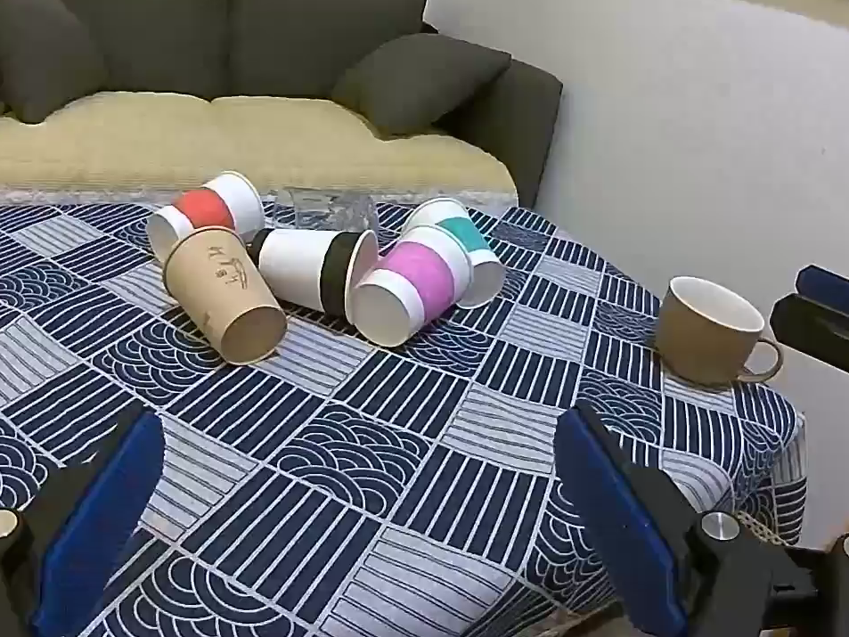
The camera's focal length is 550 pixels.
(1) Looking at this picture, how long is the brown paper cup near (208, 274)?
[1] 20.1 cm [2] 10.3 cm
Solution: 2
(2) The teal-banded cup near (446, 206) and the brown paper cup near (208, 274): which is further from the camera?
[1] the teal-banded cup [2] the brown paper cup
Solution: 1
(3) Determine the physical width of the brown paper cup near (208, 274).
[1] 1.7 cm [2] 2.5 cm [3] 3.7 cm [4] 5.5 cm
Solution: 4
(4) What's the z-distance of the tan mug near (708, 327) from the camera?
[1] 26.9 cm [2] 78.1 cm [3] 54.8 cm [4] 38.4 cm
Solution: 4
